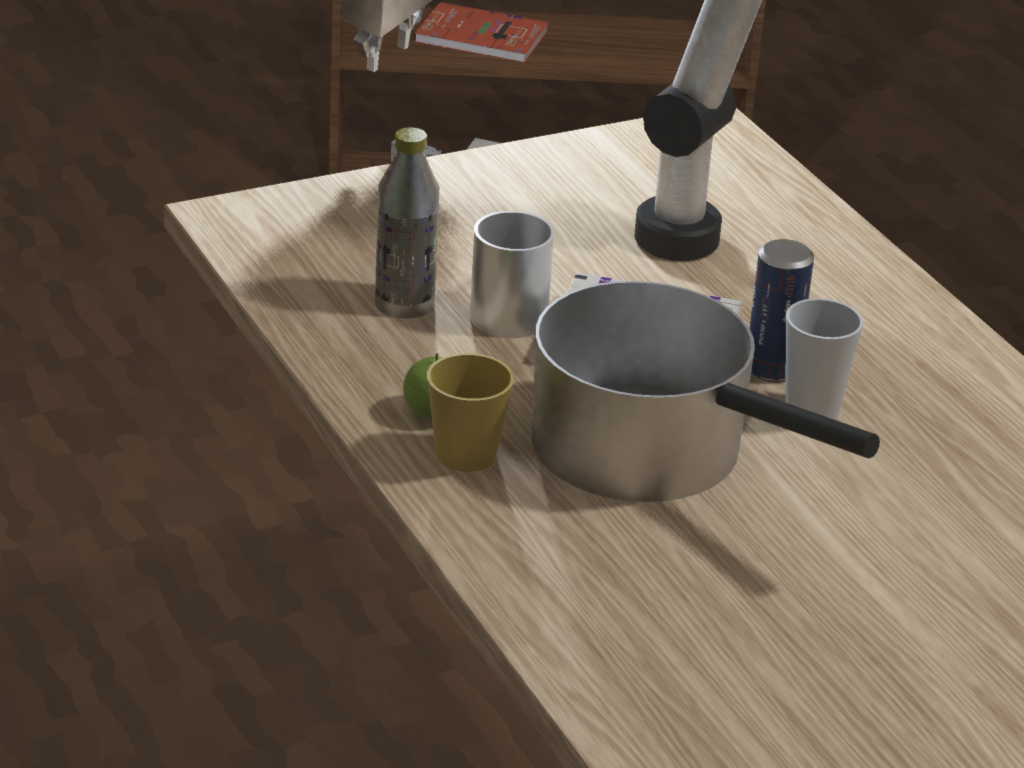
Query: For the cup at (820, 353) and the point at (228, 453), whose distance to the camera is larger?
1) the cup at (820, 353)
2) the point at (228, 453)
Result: 2
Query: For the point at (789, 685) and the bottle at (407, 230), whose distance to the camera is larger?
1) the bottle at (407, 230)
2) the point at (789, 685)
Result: 1
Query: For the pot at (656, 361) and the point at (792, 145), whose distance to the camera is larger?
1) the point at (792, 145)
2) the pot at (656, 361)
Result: 1
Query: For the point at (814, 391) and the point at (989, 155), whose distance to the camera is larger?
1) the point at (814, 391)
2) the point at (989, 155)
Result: 2
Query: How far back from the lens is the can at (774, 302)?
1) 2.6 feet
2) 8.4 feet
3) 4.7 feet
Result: 2
